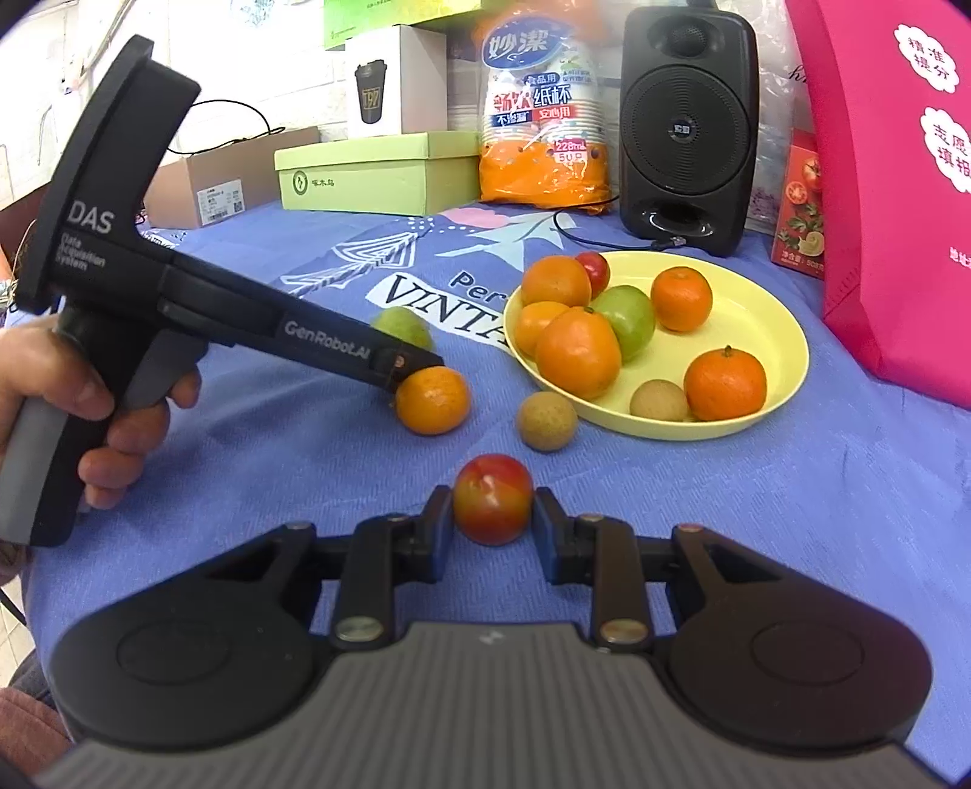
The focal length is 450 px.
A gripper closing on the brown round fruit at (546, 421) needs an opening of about 27 millimetres.
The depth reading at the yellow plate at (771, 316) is 250 millimetres.
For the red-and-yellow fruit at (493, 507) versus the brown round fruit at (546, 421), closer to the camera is the red-and-yellow fruit.
